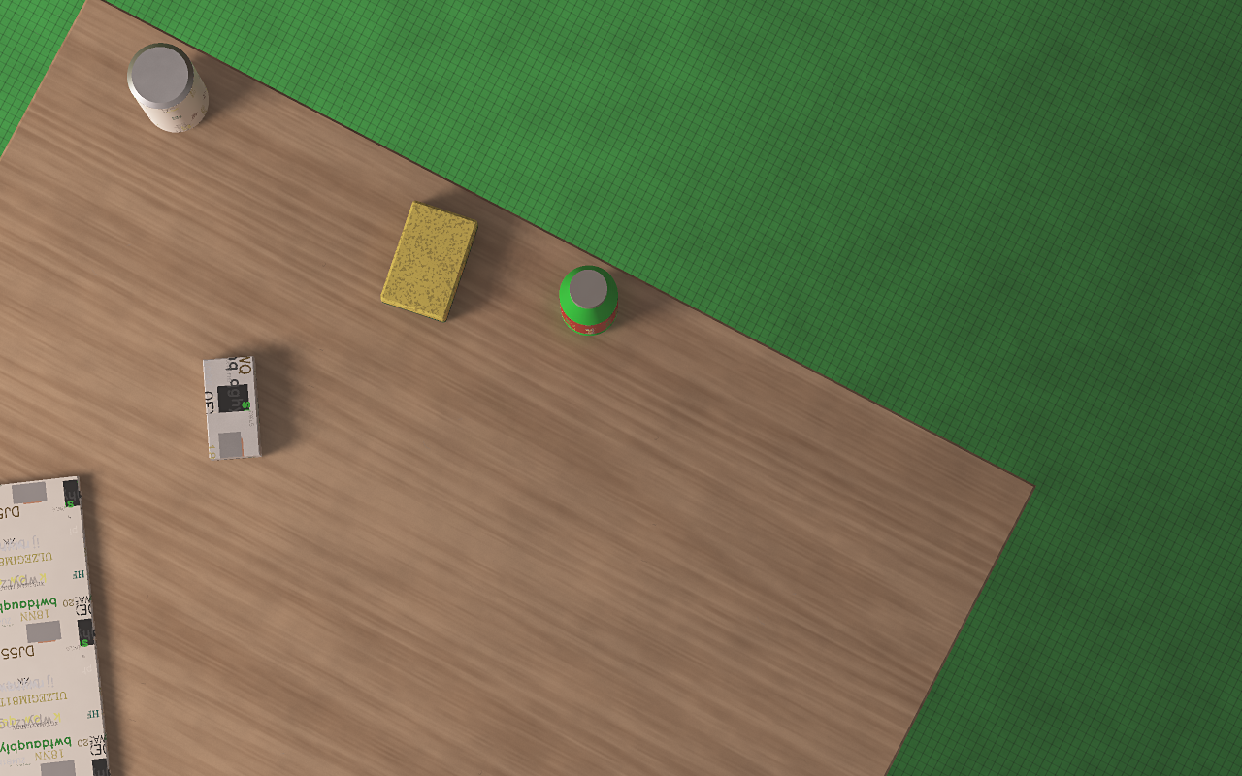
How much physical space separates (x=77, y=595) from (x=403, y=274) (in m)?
0.371

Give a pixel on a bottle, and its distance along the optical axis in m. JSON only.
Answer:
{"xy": [589, 300], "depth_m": 3.403}

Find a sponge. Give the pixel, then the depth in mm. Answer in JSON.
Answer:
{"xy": [429, 261], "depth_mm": 3519}

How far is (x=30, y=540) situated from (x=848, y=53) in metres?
1.155

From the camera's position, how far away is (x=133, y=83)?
3421 millimetres

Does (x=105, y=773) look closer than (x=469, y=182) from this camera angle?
Yes

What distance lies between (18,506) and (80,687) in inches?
6.11

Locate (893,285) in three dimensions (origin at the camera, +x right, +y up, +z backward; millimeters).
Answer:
(270, 101, -4284)

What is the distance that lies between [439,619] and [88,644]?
0.933 ft

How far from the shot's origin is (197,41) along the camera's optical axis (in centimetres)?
430.5

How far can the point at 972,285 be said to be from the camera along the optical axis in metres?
4.284

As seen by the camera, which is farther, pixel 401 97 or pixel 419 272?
pixel 401 97

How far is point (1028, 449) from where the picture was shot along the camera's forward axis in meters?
4.269

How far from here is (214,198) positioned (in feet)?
11.642

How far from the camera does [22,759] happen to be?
11.475 feet

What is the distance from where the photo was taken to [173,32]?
4306 millimetres

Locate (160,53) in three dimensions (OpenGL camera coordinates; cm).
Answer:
(-36.4, 26.5, -342.4)

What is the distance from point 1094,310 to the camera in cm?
428.2

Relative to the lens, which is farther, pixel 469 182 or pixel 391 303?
pixel 469 182
